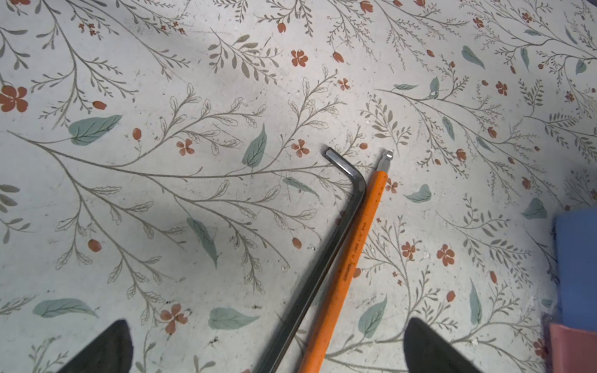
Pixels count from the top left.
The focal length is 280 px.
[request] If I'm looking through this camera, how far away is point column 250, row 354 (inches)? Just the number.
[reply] 6.9
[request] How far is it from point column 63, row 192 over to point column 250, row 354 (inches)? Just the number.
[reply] 5.9
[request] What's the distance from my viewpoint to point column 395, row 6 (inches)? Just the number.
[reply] 12.0
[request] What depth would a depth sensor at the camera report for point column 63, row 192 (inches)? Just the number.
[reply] 6.1
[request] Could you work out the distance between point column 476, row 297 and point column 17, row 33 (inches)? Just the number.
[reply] 15.3
